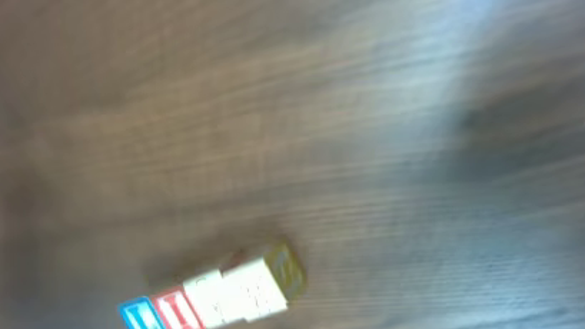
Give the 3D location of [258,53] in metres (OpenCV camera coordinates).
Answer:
(-0.018, -0.058, 0.248)

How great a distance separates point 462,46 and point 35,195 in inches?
12.26

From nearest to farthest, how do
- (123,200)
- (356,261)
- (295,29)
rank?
1. (295,29)
2. (356,261)
3. (123,200)

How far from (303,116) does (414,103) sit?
0.189 ft

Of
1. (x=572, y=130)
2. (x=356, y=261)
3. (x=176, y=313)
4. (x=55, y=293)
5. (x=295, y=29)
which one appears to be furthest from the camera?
(x=55, y=293)

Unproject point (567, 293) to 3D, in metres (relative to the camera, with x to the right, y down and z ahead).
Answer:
(0.133, 0.062, 0.216)

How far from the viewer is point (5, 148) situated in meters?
0.35

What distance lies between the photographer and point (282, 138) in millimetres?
255

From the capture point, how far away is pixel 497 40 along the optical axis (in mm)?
202

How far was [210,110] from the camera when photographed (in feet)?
0.88

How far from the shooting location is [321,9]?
0.751 ft

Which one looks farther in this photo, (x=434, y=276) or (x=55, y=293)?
(x=55, y=293)

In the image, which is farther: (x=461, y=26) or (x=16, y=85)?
(x=16, y=85)

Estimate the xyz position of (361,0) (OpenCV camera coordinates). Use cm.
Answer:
(3.2, -7.7, 22.1)

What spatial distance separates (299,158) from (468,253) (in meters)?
0.10

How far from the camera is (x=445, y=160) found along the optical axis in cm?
22.4

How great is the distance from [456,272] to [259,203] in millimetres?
115

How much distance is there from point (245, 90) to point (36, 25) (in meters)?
0.15

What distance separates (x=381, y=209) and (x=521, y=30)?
0.11 m

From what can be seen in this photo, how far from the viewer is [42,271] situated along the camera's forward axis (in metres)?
0.37

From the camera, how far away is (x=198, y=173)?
0.28m

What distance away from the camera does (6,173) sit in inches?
13.95

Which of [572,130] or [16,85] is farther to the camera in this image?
[16,85]
